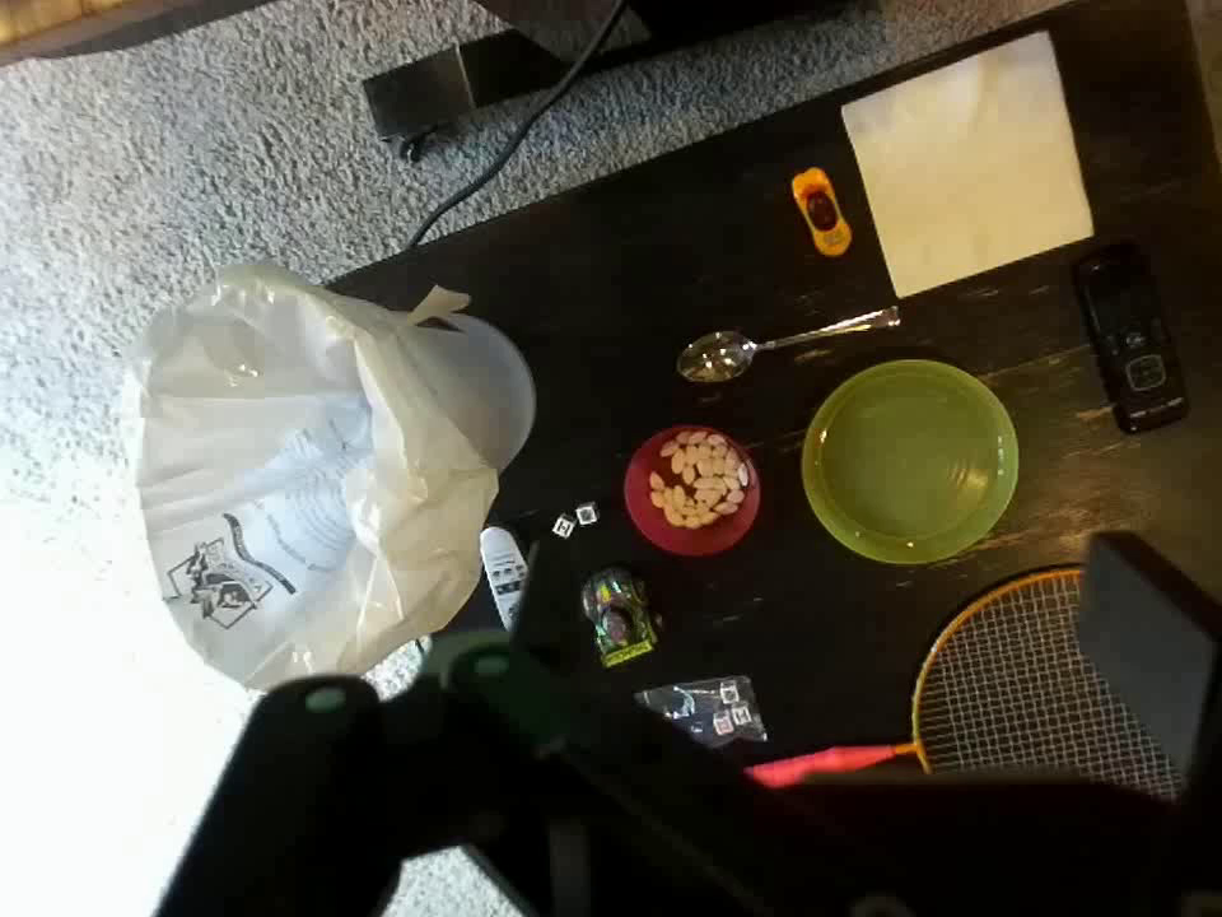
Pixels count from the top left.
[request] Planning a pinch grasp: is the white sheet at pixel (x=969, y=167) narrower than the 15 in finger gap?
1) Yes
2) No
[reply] 1
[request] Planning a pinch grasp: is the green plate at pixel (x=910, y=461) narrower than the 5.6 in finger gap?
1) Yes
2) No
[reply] 2
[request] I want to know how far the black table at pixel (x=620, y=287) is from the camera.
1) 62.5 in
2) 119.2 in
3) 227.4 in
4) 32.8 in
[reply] 4
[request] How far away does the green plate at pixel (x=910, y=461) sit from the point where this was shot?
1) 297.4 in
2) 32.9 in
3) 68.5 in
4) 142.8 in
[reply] 2
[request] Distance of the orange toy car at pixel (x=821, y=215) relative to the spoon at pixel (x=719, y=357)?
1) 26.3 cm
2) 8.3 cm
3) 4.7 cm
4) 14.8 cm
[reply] 4
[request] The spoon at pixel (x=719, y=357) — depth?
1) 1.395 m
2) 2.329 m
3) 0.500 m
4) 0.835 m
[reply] 4
